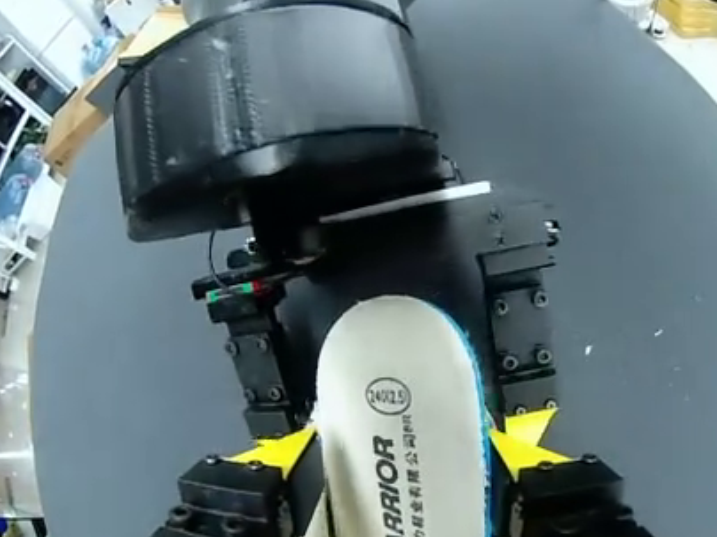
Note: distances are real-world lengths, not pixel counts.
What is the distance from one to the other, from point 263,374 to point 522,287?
3.91 inches

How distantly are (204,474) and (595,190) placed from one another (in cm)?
21.0

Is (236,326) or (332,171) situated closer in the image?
(332,171)

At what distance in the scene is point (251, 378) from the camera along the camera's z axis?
0.139m

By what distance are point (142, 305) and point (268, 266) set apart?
0.171 m

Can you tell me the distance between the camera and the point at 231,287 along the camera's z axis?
134 mm

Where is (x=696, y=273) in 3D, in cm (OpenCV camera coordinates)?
(17.3, -0.2, 13.5)

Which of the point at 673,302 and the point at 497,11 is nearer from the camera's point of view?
the point at 673,302

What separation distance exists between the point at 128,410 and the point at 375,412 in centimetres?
20.7

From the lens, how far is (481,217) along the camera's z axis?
0.101 metres

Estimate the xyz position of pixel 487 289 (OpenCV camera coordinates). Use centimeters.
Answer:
(4.1, 0.6, 11.5)

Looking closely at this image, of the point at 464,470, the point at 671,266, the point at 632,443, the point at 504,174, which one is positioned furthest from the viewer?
the point at 504,174

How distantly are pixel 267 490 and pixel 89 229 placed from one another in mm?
379

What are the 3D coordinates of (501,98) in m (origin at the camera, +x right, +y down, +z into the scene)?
(0.088, -0.112, 0.212)

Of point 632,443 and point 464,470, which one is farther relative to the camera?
point 632,443

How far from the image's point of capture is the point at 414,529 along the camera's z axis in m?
0.089

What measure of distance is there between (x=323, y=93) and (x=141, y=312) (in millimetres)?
255

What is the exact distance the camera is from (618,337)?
14.1 cm

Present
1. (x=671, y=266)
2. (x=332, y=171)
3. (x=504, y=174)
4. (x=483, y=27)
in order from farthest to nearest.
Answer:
(x=483, y=27), (x=504, y=174), (x=671, y=266), (x=332, y=171)

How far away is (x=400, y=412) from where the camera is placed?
0.338ft

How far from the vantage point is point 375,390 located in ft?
0.362

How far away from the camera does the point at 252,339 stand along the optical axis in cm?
13.7

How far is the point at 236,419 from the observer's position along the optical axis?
0.186 m
